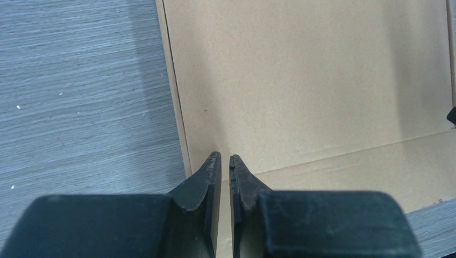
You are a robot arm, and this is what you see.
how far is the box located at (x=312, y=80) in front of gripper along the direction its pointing About 2.7 in.
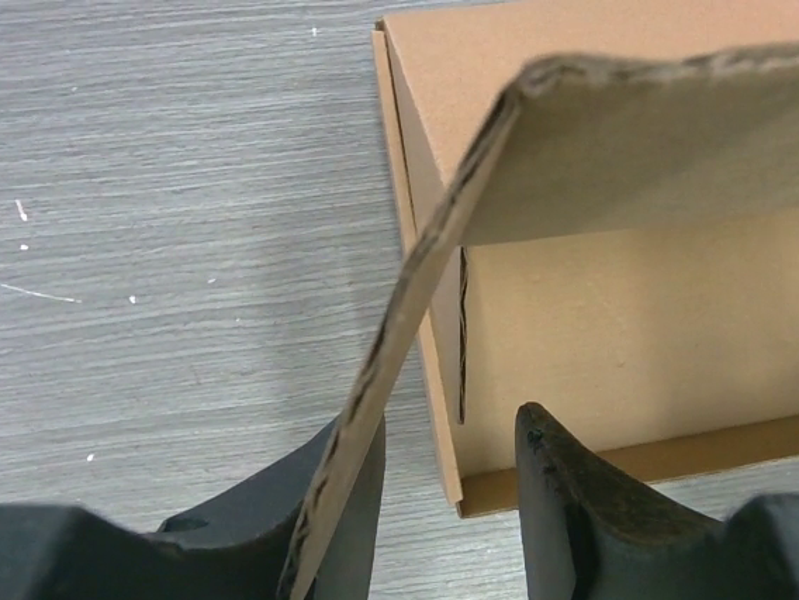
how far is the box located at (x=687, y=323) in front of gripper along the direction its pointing About 4.3 in.
